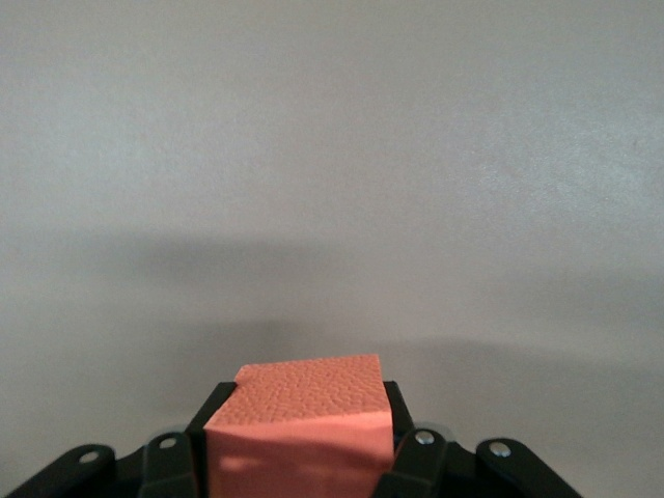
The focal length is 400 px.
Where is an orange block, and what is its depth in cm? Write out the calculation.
Location: (303, 427)
Opposite edges: (205, 437), (391, 424)
Apparent size = √((391 − 205)² + (437 − 424)²) = 186 px
True size ≈ 5.8 cm
Depth = focal length × true size ÷ apparent size = 400 × 5.8 ÷ 186 = 12.5 cm
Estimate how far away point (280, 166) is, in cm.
27.3
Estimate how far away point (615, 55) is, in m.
0.240
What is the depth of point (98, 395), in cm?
31.0
